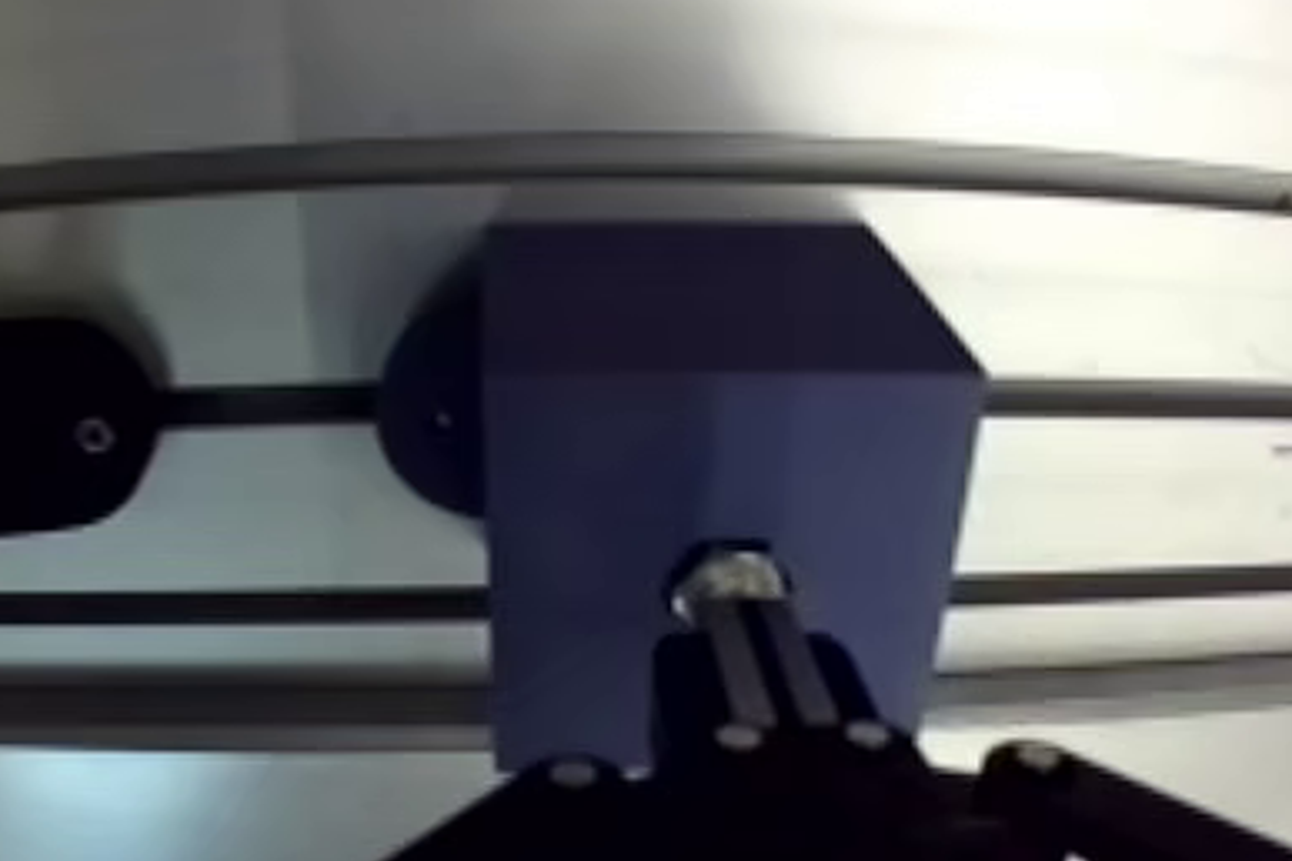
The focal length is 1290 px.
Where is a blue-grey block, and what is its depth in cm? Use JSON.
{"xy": [732, 372], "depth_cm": 18.0}
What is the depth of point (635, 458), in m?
0.186
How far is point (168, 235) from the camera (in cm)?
23.9
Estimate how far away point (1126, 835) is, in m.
0.116
